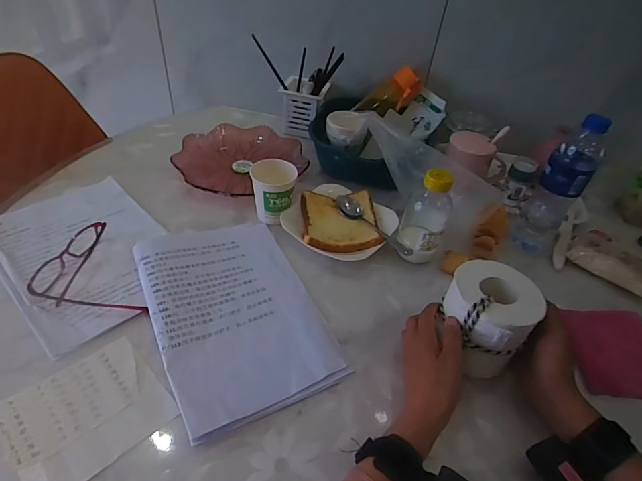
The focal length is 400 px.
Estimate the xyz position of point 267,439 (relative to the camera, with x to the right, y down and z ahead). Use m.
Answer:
(-0.055, 0.203, 0.405)

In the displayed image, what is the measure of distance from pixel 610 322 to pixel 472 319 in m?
0.22

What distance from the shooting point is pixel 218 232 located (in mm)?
611

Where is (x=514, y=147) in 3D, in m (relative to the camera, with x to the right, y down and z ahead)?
(0.389, -0.188, 0.796)

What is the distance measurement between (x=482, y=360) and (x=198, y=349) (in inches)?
12.73

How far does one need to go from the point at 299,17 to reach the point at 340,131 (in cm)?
32.4

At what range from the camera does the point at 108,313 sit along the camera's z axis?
48.6 centimetres

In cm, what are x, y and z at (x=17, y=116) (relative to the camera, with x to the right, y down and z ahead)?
(-52.4, -21.3, 68.2)

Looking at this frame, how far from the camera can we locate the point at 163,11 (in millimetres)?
819

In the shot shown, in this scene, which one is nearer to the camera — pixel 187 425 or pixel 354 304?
pixel 187 425

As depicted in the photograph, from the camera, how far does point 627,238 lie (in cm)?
59.1

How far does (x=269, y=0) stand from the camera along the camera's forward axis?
818 millimetres

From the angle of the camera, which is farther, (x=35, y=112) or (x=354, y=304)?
(x=35, y=112)

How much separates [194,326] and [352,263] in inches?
9.44

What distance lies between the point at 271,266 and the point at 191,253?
0.11 meters

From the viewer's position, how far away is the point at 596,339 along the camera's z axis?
19.41 inches

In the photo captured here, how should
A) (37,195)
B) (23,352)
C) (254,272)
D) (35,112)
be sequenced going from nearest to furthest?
(23,352) → (254,272) → (37,195) → (35,112)

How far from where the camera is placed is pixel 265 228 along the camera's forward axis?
24.84 inches

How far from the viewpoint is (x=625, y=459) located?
363 mm

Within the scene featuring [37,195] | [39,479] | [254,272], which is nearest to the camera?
[39,479]

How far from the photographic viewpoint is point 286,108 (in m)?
0.82

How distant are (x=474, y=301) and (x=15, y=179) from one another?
0.73 m

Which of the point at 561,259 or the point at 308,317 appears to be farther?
the point at 561,259
